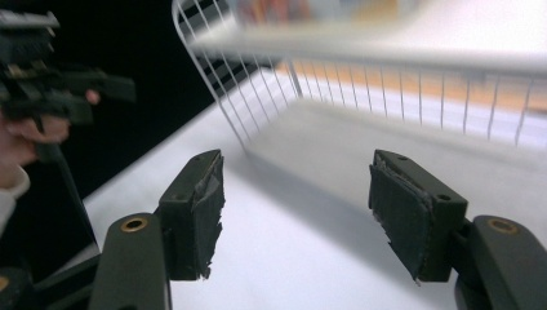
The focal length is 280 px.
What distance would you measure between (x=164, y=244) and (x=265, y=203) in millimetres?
332

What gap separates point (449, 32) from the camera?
164 millimetres

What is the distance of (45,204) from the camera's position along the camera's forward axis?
3.600 ft

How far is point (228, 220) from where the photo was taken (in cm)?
39.8

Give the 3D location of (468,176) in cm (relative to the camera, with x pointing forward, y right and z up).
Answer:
(30.2, 21.2, -2.3)

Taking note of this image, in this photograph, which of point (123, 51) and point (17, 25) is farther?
point (123, 51)

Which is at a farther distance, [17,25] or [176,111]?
[176,111]

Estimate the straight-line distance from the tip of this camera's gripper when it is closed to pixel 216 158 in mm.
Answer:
34

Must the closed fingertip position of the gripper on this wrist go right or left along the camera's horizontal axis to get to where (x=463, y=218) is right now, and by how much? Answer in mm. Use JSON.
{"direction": "right", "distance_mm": 39}

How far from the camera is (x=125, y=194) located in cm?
53.4

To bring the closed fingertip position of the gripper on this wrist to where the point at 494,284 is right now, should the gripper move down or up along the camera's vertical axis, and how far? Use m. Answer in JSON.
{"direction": "down", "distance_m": 0.018}

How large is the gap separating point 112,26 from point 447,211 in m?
1.120

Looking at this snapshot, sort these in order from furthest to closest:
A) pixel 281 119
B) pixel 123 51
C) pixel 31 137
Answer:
1. pixel 123 51
2. pixel 281 119
3. pixel 31 137

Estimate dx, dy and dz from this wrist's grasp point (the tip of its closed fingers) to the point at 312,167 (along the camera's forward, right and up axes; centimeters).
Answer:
(28.4, 4.7, -1.1)

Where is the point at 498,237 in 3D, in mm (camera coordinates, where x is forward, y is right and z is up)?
(61, 50, -18)

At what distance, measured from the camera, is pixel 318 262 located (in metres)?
0.307

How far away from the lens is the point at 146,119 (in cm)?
110.8

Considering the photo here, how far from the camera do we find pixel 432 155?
1.111ft

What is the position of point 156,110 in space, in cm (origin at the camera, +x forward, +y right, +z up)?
(111.7, -46.4, 17.6)

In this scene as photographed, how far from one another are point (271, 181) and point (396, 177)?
342 mm

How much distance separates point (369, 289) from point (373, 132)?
0.218 metres

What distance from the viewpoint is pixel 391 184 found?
8.7 centimetres

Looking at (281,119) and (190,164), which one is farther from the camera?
(281,119)

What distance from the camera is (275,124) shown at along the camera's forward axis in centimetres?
50.7

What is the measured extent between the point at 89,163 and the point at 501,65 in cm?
122.8

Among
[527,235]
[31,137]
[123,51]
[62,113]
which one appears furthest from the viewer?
[123,51]

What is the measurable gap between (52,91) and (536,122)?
556 mm
